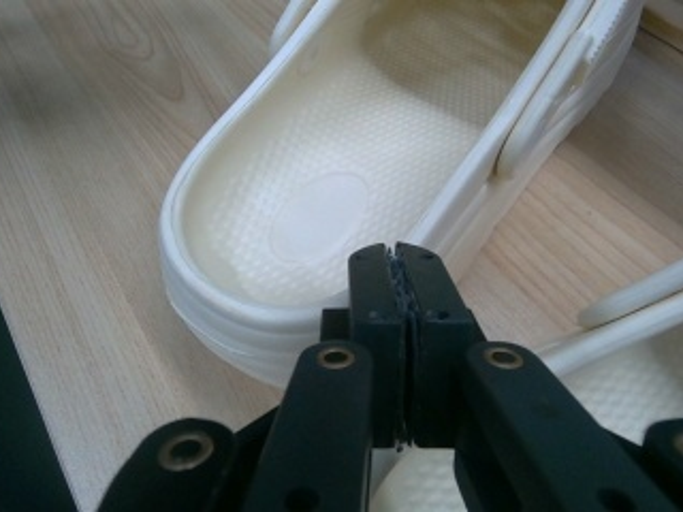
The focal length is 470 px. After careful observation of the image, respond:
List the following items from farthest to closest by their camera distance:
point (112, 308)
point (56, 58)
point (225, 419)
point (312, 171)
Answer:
1. point (56, 58)
2. point (312, 171)
3. point (112, 308)
4. point (225, 419)

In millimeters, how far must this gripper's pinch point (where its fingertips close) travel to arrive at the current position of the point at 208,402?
79

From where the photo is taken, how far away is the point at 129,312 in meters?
0.168

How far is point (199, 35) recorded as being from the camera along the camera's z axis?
0.248 m

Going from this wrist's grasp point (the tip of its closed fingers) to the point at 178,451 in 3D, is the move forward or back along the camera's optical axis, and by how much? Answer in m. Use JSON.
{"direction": "back", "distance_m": 0.056}

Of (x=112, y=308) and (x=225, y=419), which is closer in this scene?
(x=225, y=419)

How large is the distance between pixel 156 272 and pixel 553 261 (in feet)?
0.496

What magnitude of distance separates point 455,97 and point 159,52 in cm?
15.4

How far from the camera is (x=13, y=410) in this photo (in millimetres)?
206

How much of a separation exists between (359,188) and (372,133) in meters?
0.032

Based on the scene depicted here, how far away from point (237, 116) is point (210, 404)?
0.338 feet

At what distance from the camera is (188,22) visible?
0.254m

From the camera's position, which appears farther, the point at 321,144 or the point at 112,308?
the point at 321,144

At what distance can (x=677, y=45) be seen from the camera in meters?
0.238

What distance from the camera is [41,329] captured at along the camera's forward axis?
165 millimetres

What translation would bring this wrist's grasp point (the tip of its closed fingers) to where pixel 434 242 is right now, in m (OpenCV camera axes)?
(0.014, -0.010, 0.014)

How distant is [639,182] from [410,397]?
17.3cm

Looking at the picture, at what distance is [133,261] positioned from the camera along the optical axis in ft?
0.586

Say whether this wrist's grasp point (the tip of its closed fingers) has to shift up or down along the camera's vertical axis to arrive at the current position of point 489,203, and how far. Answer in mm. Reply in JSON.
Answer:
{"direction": "up", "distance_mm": 25}

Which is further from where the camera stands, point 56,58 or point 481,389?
point 56,58

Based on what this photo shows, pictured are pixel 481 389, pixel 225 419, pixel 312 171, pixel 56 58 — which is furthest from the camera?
pixel 56 58

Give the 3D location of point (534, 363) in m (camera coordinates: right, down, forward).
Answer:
(0.029, 0.016, 0.069)

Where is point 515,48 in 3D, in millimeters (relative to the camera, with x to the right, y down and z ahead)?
(88, -105, 231)

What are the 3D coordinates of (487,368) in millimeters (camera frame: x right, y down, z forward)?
(22, 17, 68)

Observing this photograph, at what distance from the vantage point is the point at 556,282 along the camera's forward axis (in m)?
0.172

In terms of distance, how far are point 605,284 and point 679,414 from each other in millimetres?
50

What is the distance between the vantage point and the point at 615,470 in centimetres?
5.0
